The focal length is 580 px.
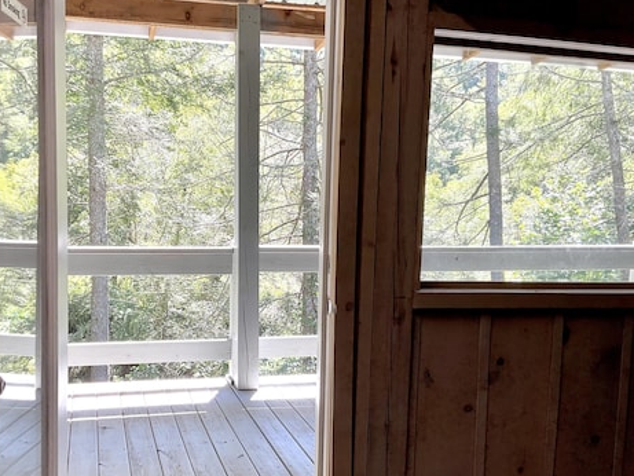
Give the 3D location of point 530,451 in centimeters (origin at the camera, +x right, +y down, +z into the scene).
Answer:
(80, 80, 222)

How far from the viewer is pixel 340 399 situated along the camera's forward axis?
2.00 meters

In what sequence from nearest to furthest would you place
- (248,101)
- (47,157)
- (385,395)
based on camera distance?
1. (47,157)
2. (385,395)
3. (248,101)

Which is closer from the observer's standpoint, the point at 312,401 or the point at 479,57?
the point at 479,57

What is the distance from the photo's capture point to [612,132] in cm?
241

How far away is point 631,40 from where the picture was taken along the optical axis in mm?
2206

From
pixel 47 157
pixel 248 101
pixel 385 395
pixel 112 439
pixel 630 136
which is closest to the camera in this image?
pixel 47 157

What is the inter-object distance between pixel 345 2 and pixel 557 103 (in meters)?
0.93

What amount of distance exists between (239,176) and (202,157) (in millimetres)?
3704

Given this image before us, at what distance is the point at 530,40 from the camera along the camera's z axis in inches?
84.4

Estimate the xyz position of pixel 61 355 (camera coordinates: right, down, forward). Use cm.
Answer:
(-78, 36, 170)

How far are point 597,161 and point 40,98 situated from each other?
204 cm

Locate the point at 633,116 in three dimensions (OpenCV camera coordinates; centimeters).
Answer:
(124, -48, 243)

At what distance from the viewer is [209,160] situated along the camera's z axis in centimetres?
738

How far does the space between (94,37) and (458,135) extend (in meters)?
6.28

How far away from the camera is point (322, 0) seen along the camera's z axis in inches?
152

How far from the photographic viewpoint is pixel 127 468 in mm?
2707

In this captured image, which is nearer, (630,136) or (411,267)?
(411,267)

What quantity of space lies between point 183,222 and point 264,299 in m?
1.60

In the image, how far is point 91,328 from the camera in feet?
23.8

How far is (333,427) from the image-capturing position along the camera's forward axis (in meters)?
2.00

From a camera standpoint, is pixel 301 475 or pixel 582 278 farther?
pixel 301 475

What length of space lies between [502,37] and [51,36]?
1476 mm
